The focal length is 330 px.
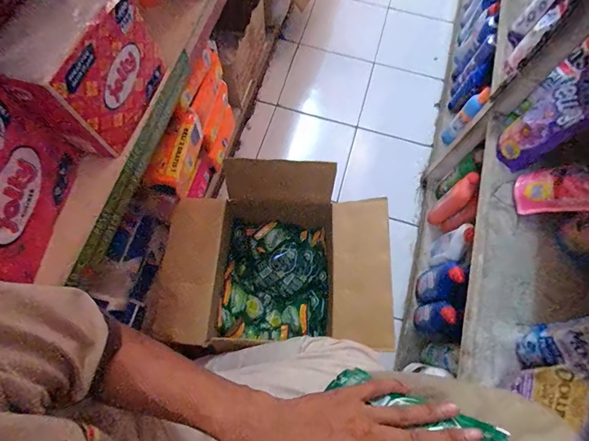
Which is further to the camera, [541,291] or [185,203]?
[185,203]

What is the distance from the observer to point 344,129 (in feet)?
3.972

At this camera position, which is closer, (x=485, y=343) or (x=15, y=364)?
(x=15, y=364)

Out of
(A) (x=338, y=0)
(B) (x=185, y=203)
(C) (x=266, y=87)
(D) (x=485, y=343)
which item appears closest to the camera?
(D) (x=485, y=343)

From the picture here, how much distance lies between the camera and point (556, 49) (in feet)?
1.892

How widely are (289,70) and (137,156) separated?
90.3cm

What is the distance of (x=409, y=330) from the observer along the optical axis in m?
0.926

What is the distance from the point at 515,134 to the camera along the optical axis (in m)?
0.673

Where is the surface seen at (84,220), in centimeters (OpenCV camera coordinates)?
(-34.3, 0.0, 54.1)

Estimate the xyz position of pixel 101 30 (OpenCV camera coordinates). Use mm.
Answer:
(-259, -255, 445)

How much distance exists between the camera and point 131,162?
1.849ft

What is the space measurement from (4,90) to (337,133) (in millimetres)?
1005

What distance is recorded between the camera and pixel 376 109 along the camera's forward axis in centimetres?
160.2

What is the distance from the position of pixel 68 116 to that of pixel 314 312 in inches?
25.42

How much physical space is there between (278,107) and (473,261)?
2.733ft

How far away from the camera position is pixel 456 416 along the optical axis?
306mm

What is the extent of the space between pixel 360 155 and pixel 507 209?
554 millimetres

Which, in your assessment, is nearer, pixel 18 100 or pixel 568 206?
pixel 18 100

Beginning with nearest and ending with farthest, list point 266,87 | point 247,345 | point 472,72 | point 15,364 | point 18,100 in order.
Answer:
point 15,364 < point 18,100 < point 247,345 < point 472,72 < point 266,87

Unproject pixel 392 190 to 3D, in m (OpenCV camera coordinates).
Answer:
(0.334, -0.103, 1.132)

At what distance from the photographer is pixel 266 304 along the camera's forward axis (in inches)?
36.94

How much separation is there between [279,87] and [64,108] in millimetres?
957

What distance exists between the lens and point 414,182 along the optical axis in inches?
44.48
